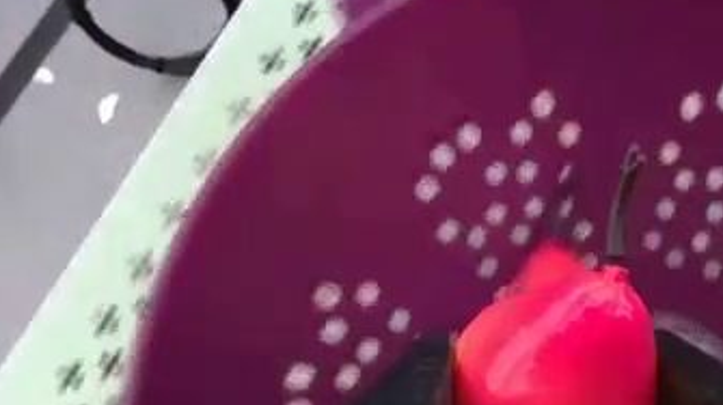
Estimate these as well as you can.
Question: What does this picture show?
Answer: A gripper's dark fingers hold a bright red-pink fruit-like object with a dark stem over a purple round item with patterns of pale dots, which rests on a pale green patterned surface.

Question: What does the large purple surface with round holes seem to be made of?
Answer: Plastic or painted metal

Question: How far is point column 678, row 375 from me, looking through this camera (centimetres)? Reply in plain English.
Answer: It's about 8.1 centimeters away.

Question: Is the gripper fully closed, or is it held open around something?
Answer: Held open around an object

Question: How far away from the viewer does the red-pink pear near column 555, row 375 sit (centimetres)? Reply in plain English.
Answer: 8.4 centimeters from the camera.

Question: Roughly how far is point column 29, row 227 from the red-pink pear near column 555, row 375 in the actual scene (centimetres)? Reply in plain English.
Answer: About 148.7 centimeters apart.

